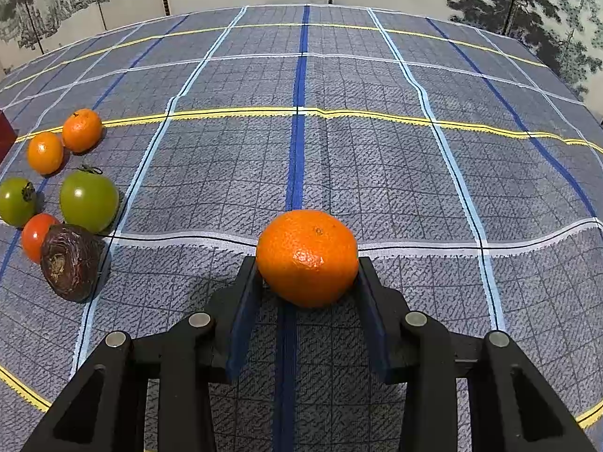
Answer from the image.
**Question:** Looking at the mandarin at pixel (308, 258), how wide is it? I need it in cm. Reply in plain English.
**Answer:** The real-world width of the mandarin at pixel (308, 258) is close to 3.9 centimeters.

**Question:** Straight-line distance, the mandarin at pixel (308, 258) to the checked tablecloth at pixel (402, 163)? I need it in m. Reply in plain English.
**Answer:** Between the mandarin at pixel (308, 258) and the checked tablecloth at pixel (402, 163), the distance is 0.101 meters.

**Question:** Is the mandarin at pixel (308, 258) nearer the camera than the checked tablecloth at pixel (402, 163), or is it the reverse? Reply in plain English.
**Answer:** Looking at the mandarin at pixel (308, 258) and the checked tablecloth at pixel (402, 163), what sits nearer the lens is the mandarin.

